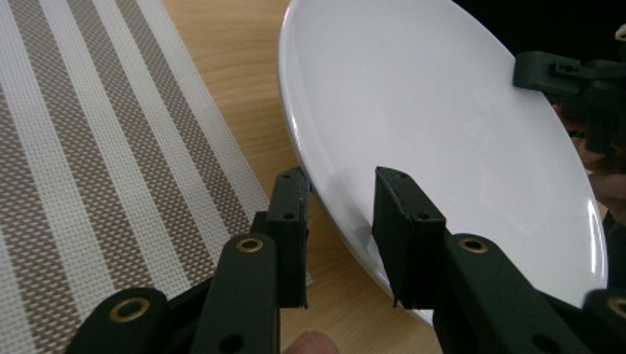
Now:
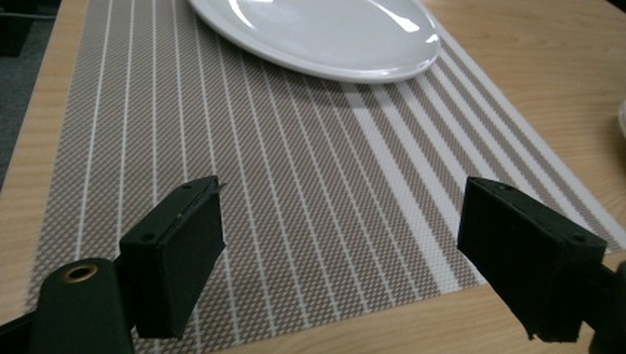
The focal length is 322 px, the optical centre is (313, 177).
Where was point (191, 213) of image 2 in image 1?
on the gripper
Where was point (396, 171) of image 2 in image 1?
out of view
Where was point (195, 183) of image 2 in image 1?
on the gripper
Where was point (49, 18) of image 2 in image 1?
out of view
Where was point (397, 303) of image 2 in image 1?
out of view
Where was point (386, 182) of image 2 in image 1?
out of view
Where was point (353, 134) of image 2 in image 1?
out of view
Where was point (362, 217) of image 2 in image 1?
out of view
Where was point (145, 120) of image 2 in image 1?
out of view
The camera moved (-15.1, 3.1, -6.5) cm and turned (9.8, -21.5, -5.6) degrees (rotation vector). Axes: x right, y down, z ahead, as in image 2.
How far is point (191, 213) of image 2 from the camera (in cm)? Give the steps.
In image 1: it moves with the camera, so can't triangulate
Estimated depth ≈ 7.4 cm
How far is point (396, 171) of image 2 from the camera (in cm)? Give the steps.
In image 1: out of view, so can't triangulate
Estimated depth ≈ 18.0 cm
